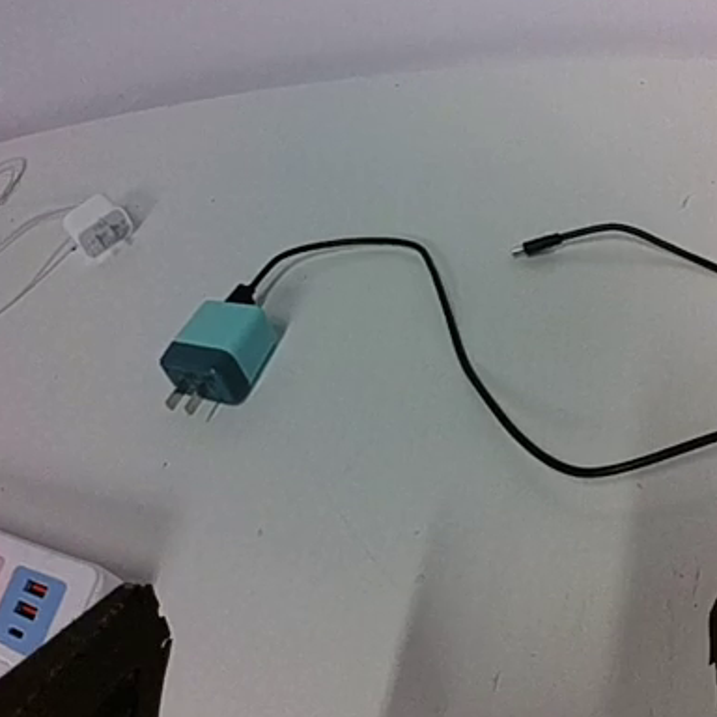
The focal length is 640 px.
**Question:** how far is the hand from the plug at x=215, y=361 at the finger tips
Tell me briefly.
**Answer:** About 0.215 metres from the plug at x=215, y=361.

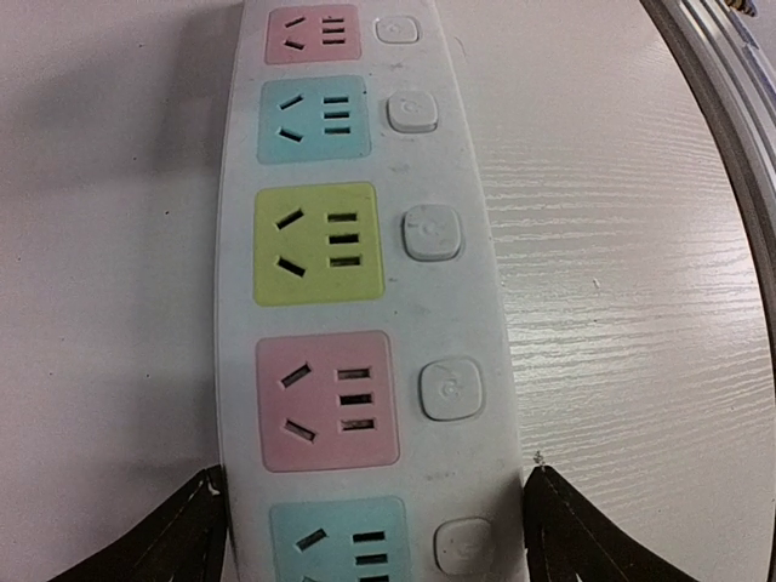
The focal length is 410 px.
**Question:** how far is the hand from the white power strip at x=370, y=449 at the finger tips
Tell me briefly.
**Answer:** About 0.013 metres from the white power strip.

